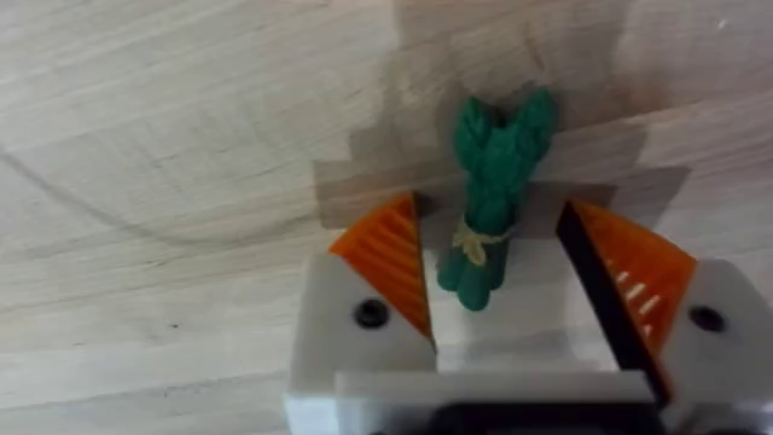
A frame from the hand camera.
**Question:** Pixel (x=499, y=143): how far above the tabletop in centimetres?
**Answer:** About 1.9 centimetres

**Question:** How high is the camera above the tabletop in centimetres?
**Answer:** About 15.5 centimetres

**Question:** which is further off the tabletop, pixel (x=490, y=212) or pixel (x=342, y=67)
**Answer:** Pixel (x=490, y=212)

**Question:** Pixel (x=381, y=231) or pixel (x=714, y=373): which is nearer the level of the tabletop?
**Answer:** Pixel (x=381, y=231)

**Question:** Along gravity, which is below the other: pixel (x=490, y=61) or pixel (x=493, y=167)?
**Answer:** Pixel (x=490, y=61)

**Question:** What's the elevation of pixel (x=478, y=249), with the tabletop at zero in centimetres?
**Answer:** About 1.9 centimetres

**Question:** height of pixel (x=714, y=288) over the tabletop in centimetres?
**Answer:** About 7.9 centimetres

